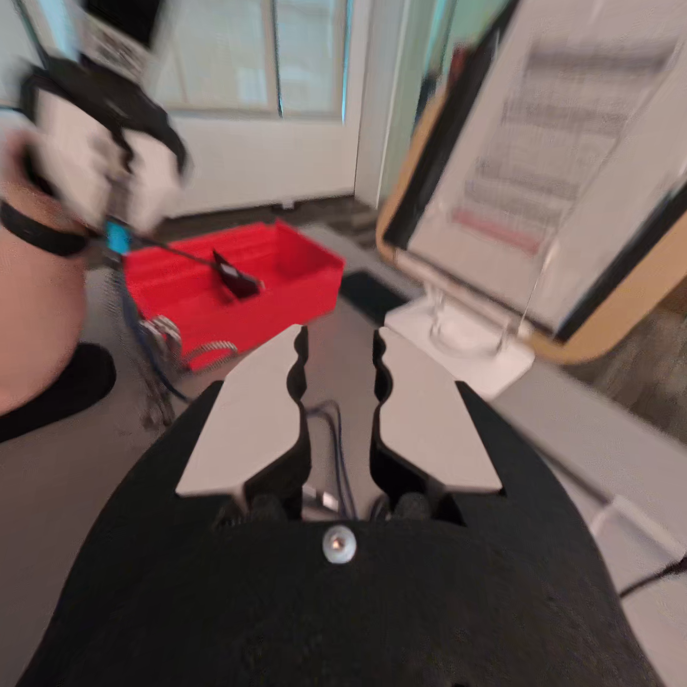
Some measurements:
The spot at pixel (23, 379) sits 31.4 cm from the camera.
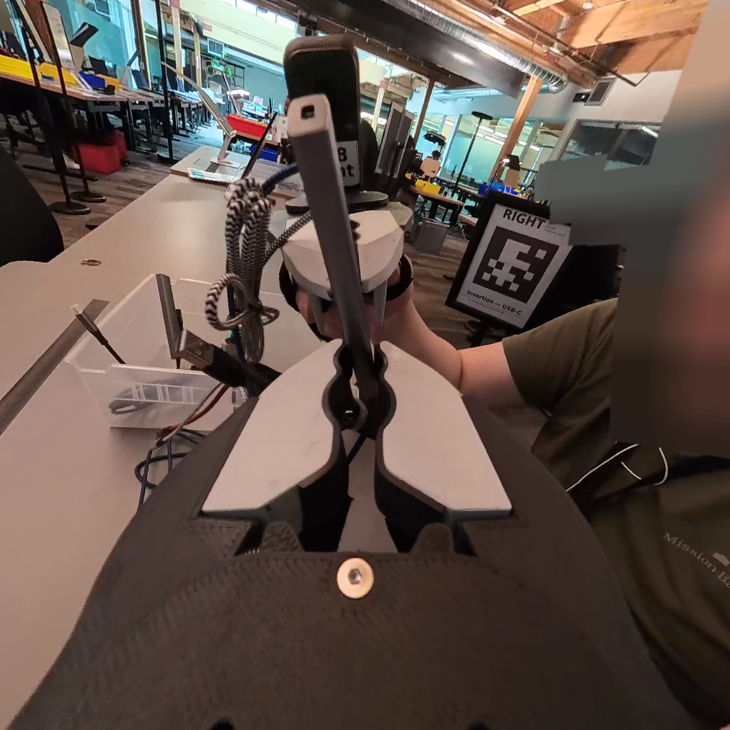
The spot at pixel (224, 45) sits 479.7 cm from the camera.
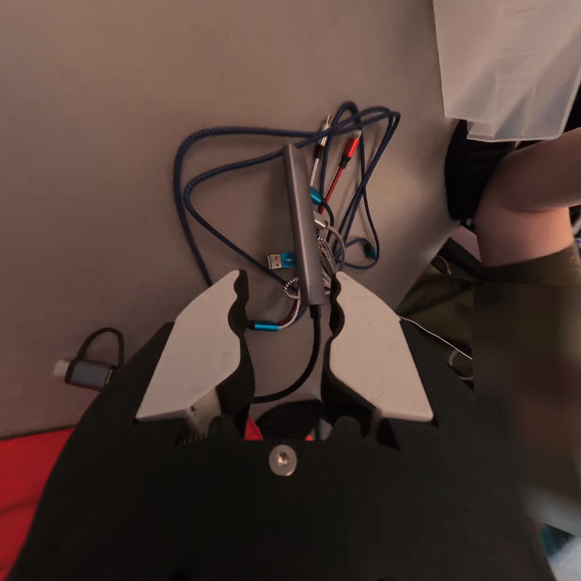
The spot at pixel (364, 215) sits 26.6 cm from the camera.
